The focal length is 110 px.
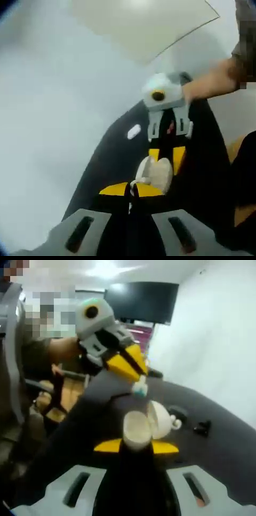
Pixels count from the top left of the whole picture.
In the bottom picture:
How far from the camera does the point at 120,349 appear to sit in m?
0.18

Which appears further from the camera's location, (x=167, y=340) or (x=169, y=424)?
(x=167, y=340)

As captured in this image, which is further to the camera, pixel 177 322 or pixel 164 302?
pixel 177 322

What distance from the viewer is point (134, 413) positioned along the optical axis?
14.7cm

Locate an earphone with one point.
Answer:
(140, 388)

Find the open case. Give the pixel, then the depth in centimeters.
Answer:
[147,422], 12.2 centimeters

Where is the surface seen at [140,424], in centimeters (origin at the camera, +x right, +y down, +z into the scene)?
(1.3, 4.0, 11.9)

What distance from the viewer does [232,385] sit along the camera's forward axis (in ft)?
1.44

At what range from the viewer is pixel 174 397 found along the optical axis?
40.2cm

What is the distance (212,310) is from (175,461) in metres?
1.11

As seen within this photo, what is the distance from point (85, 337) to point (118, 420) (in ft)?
0.52

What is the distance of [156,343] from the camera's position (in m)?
1.98

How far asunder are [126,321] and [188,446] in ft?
3.07

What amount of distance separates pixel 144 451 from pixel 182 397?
0.40 metres

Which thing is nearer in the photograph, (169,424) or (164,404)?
(169,424)

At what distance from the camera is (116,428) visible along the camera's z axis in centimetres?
15.3

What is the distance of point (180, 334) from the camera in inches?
44.21

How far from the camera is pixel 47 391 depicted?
450 mm

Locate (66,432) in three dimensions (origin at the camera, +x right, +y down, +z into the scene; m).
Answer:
(-0.077, 0.054, 0.117)
